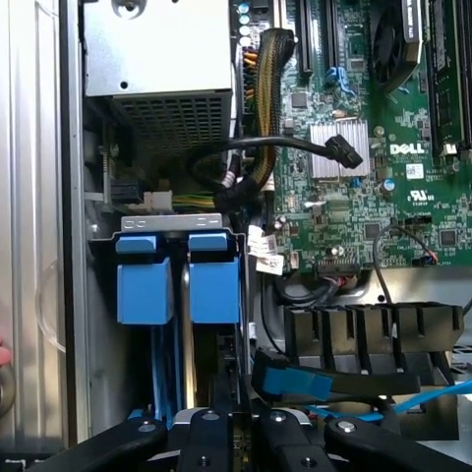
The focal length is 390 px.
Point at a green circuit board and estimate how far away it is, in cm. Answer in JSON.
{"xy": [466, 199], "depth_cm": 30.5}
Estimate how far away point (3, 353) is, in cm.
32.0
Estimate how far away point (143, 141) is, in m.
0.222
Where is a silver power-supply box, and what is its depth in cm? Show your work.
Pixel: (158, 53)
Endpoints: (87, 80), (232, 80)
Size in the image = 232 - 87 = 145 px
True size ~ 6.3 cm
Distance = focal length * true size / size in the image = 390 * 6.3 / 145 = 16.9 cm
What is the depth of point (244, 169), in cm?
31.2
